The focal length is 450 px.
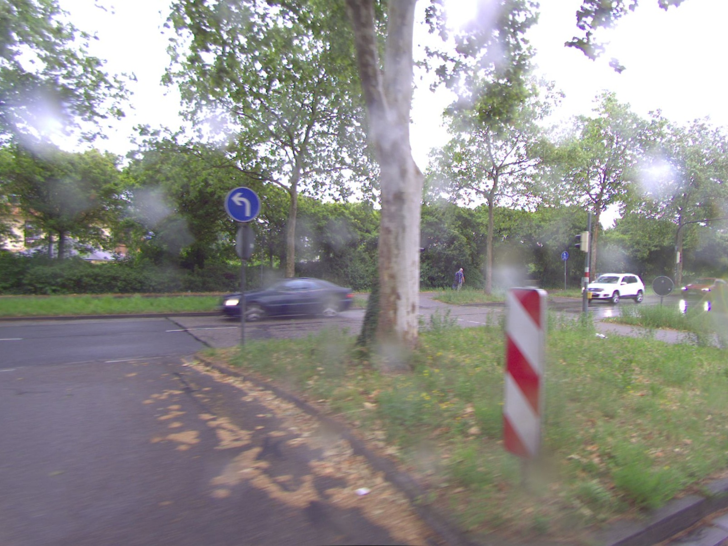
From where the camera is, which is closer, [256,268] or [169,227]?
[169,227]

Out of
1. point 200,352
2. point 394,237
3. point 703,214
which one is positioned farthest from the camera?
point 703,214

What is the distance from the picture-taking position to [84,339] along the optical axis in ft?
33.1

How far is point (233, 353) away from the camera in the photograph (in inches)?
298

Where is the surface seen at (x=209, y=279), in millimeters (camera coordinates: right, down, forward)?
(-7694, 309, 22570)

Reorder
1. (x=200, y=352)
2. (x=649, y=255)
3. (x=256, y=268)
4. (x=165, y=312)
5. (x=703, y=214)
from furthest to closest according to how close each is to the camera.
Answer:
(x=649, y=255) → (x=703, y=214) → (x=256, y=268) → (x=165, y=312) → (x=200, y=352)

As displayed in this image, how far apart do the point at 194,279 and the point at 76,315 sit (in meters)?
8.20

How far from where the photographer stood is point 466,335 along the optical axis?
9.15 metres

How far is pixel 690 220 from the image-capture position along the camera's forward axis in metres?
43.4

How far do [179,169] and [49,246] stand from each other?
33.7 feet

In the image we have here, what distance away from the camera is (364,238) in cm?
3043

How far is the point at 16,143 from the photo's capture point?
17.0m

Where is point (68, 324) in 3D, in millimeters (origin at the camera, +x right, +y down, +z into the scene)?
(-7974, 1343, 12291)

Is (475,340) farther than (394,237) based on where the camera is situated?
Yes

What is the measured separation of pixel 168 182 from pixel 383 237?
1423cm

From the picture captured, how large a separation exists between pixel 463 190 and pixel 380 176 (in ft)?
64.5

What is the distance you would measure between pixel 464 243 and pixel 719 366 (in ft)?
81.8

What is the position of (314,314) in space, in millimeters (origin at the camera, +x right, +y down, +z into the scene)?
(-1721, 1382, 15528)

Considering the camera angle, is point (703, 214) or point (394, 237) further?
point (703, 214)

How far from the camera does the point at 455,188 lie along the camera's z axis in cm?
2582

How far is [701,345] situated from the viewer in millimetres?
8812

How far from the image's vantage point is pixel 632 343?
8.39m

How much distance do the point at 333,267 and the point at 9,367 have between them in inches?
785
